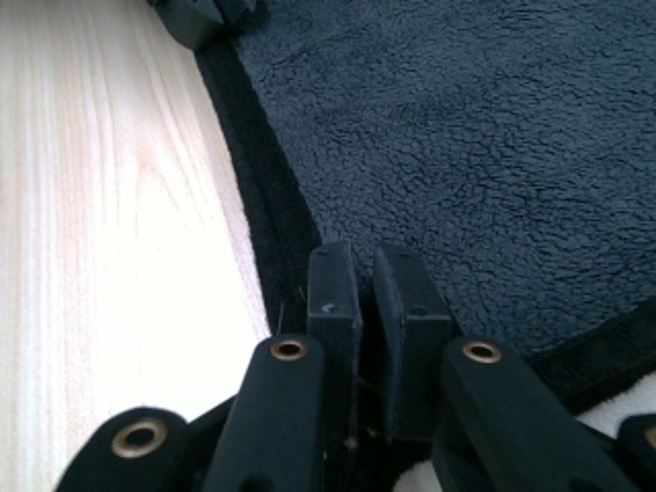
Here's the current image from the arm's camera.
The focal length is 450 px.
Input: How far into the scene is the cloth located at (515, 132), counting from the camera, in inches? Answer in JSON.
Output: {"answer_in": 5.0}
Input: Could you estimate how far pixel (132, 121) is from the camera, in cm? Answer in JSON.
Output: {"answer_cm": 17.3}
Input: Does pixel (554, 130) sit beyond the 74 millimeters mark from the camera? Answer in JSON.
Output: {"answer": true}
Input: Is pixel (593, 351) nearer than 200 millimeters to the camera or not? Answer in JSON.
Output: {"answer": true}
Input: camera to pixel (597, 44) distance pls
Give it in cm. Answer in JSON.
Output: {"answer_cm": 15.1}
